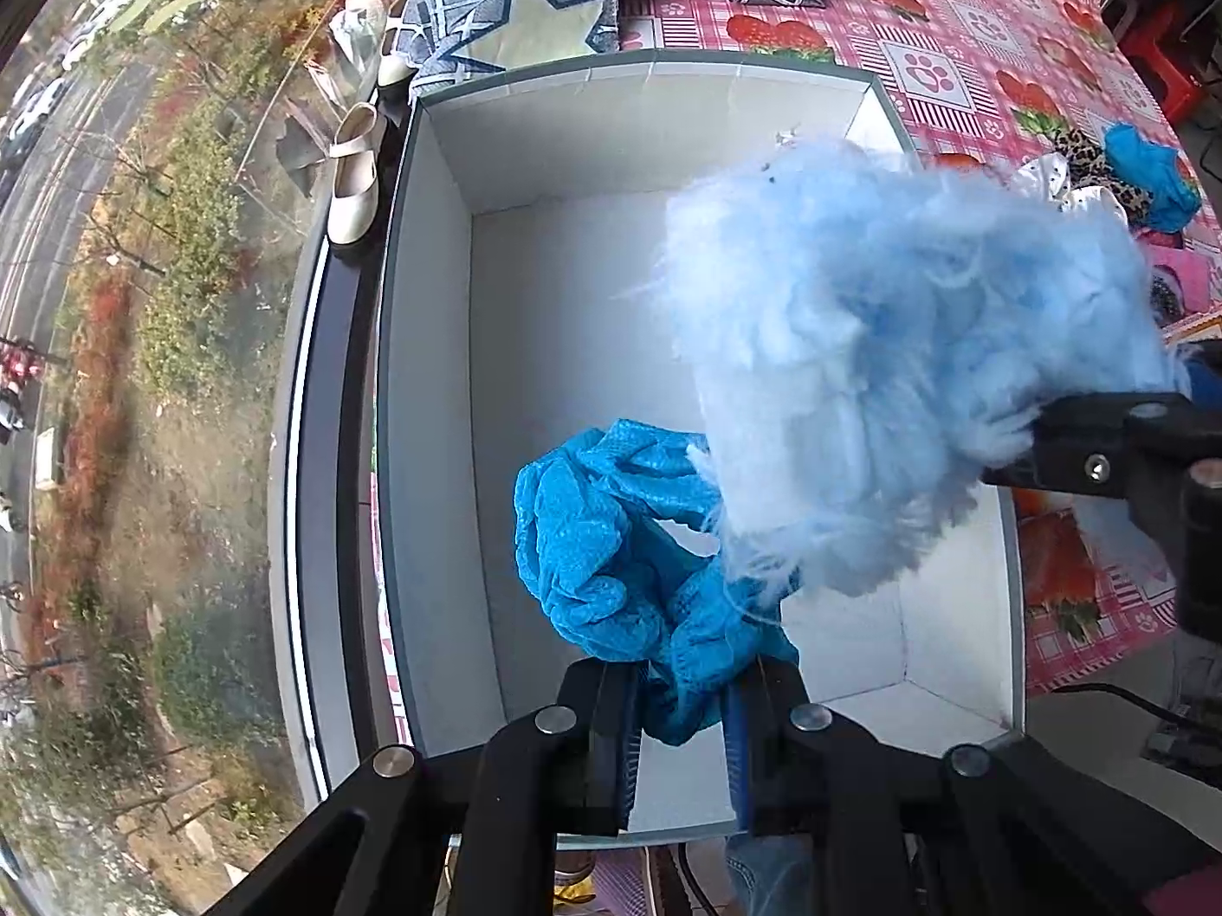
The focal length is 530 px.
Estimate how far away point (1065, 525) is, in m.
0.26
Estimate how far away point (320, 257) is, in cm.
59.7
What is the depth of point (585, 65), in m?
0.17
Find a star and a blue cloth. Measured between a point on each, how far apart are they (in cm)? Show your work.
Star: at (520, 39), depth ≈ 24.6 cm
Blue cloth: at (607, 574), depth ≈ 9.5 cm
Gap across the image ≈ 32.0 cm
Depth gap = 24.6 - 9.5 = 15.1 cm
Distance = √(gap across the image² + depth gap²) = √(32.0² + 15.1²) = 35.4 cm
